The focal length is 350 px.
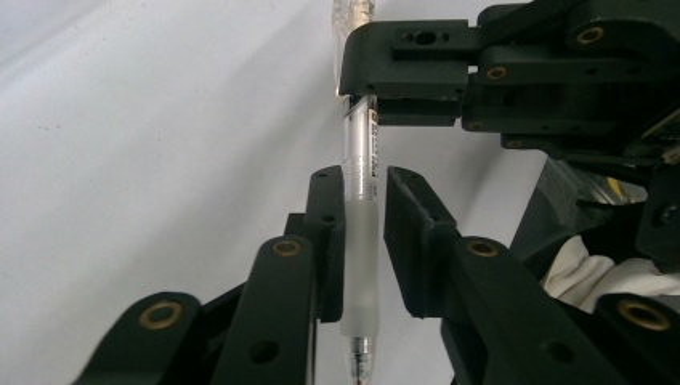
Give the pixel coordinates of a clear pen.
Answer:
(358, 241)

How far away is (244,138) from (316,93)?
49mm

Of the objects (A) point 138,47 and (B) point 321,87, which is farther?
(B) point 321,87

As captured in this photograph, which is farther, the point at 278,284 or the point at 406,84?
the point at 406,84

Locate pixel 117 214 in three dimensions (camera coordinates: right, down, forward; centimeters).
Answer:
(-9.1, 0.9, 14.2)

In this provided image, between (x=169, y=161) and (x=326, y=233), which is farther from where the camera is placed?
(x=169, y=161)

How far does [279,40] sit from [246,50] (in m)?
0.020

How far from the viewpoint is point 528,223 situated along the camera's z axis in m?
0.291

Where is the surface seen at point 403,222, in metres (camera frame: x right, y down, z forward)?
(0.016, 0.008, 0.090)

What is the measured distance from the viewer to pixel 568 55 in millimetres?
95

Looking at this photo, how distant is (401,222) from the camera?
91 millimetres

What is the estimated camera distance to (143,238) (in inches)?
5.65

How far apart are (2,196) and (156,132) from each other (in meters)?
0.058

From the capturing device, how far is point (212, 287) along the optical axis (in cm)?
14.9

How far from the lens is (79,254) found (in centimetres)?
13.4

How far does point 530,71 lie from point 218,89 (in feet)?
0.443

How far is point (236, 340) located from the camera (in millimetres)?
49

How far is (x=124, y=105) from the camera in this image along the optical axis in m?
0.152
